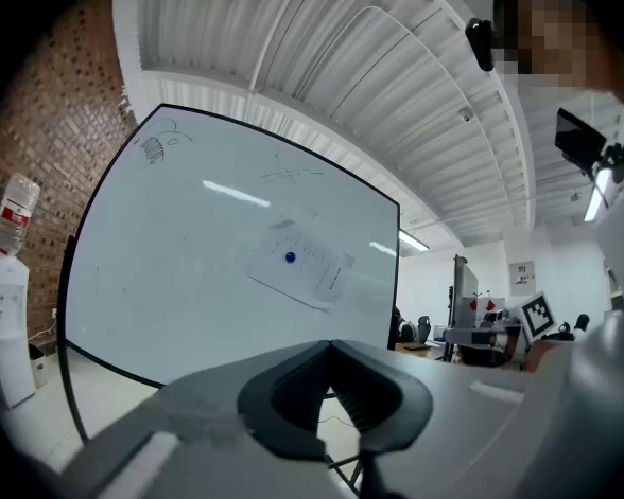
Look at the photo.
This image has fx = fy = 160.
nearer of the point at x=316, y=122 and the magnet: the magnet
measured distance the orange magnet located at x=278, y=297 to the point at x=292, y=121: not found
